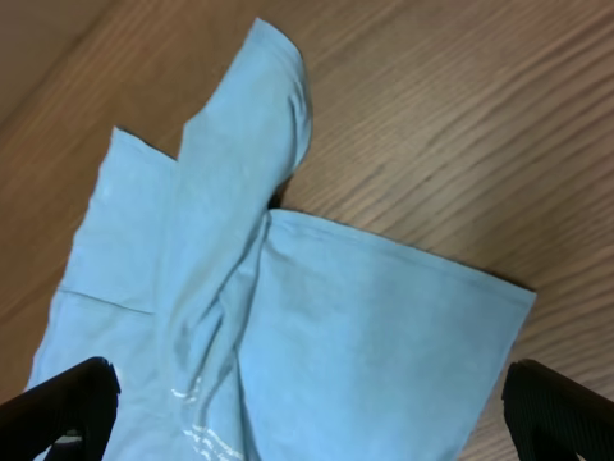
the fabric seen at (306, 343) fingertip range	236mm
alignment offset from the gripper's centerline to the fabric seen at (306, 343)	left 4mm; down 145mm
